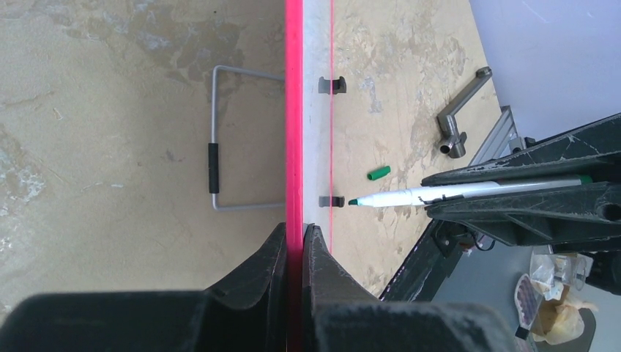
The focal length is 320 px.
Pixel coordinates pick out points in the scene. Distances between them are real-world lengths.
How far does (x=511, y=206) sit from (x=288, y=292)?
0.400ft

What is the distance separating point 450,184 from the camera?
0.171 metres

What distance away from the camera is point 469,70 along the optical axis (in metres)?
0.633

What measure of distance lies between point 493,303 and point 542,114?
1.479ft

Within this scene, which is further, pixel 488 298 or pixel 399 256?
pixel 488 298

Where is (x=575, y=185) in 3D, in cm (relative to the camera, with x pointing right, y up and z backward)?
(13.8, -0.3, -16.5)

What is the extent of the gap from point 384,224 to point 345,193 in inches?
3.96

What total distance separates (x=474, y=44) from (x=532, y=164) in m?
0.587

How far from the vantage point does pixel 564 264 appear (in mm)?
842

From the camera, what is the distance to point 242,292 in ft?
0.239

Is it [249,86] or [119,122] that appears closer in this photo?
[119,122]

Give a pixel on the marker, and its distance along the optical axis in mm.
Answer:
(455, 192), 167 mm

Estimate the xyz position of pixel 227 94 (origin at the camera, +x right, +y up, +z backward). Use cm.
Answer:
(-9.6, 9.1, -34.0)

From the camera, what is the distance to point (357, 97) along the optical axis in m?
0.455

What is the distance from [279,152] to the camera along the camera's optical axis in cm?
38.3

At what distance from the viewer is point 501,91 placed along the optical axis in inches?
28.39

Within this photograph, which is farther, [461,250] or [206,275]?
[461,250]

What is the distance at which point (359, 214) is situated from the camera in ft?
1.544
